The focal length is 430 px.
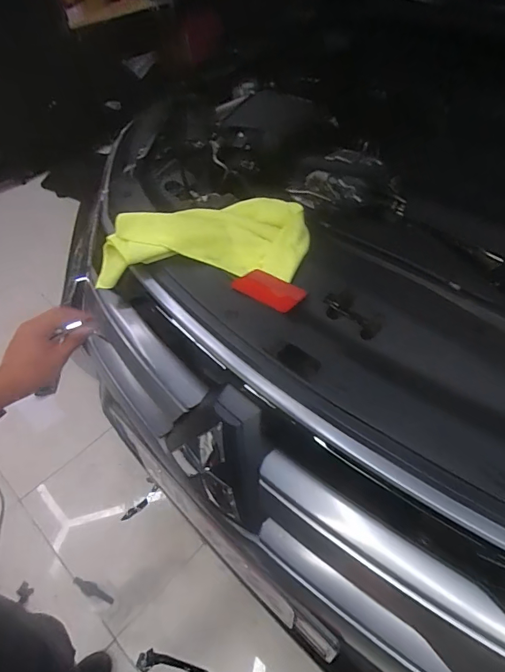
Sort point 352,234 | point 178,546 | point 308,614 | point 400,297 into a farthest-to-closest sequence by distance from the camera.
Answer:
point 178,546 > point 352,234 > point 400,297 > point 308,614

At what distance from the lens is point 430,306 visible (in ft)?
2.07

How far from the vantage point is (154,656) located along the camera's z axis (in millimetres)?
1200

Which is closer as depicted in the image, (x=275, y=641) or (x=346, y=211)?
(x=346, y=211)

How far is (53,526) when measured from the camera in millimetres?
1458

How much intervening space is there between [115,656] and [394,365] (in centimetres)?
120.2

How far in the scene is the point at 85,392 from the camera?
1.77 metres

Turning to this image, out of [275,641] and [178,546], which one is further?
[178,546]

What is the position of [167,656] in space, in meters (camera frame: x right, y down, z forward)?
(-0.241, 0.904, 1.208)

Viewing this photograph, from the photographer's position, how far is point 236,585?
1.29 m

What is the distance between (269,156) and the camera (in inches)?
44.19

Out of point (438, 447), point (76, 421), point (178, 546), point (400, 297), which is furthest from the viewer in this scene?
point (76, 421)

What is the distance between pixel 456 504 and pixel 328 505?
0.15 meters

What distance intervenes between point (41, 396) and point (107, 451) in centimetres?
42.8

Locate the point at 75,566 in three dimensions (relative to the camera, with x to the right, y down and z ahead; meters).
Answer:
(-0.562, 0.734, 1.362)

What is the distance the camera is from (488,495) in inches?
17.80

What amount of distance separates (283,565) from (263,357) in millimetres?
278

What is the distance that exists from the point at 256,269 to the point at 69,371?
4.389 feet

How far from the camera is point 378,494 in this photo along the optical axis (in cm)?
53.9

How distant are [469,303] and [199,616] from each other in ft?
3.90

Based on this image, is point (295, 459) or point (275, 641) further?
point (275, 641)

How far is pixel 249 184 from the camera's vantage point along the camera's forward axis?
99.7 centimetres

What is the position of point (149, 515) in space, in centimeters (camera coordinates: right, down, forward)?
(-34.4, 59.9, 142.9)
